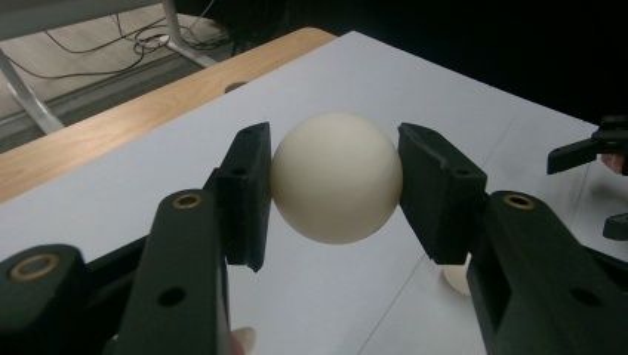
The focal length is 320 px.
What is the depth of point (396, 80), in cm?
47.2
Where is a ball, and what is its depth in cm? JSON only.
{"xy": [336, 175], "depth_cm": 9.6}
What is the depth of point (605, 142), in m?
0.279
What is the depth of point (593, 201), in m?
0.329
